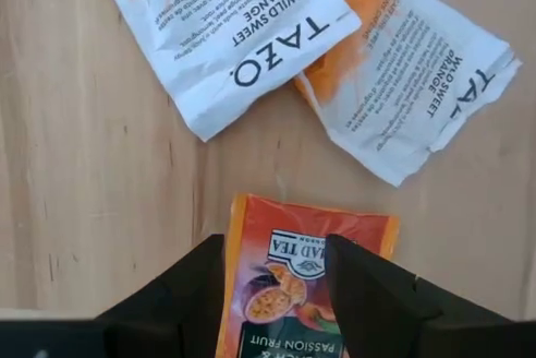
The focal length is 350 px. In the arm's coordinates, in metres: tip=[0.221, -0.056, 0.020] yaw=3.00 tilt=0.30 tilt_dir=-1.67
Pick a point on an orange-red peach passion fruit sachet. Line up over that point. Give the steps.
Orange-red peach passion fruit sachet: pixel (300, 302)
Where the gripper would land: (272, 237)
Gap right in the image ≈ 0.011 m
Gap up in the image ≈ -0.027 m
Image right, in the arm's axes = (cos(yaw), sin(yaw)) = (cos(3.00), sin(3.00)) = (-0.990, 0.141)
Image up, in the arm's axes = (-sin(yaw), cos(yaw)) = (-0.141, -0.990)
Move = gap right × image right + gap up × image up = 0.011 × (-0.990, 0.141) + (-0.027) × (-0.141, -0.990) = (-0.007, 0.028) m
New position = tip + move = (0.221, -0.056) + (-0.007, 0.028) = (0.214, -0.028) m
Distance to move = √((-0.007)² + 0.028²) = 0.029 m
Lined up before moving (within 0.02 m)? 0.029 ≥ 0.02, so no
